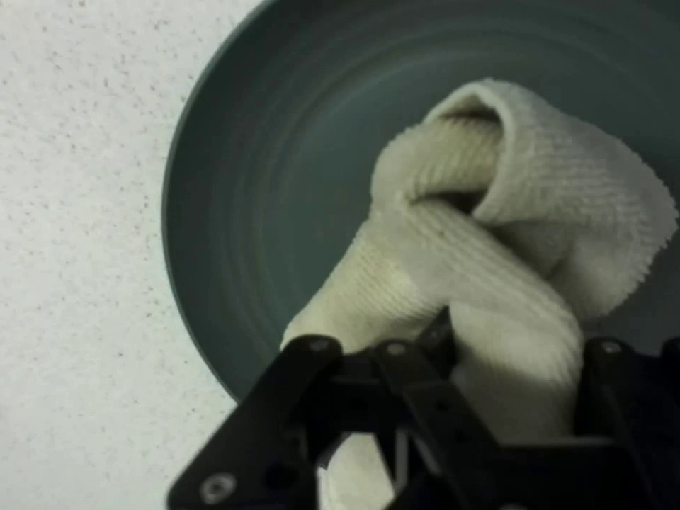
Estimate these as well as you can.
[request] Measure how far the spot at pixel (346, 331) and the spot at pixel (474, 214) are from each other. Report lengths in inches. Roughly is fine.
[reply] around 2 inches
[request] Between the spot at pixel (622, 348) and the spot at pixel (574, 277), which is nearer the lens?
[reply] the spot at pixel (622, 348)
[request] i need the depth for the cloth at (564, 178)
Report lengths in inches. Roughly is fine.
[reply] around 5 inches
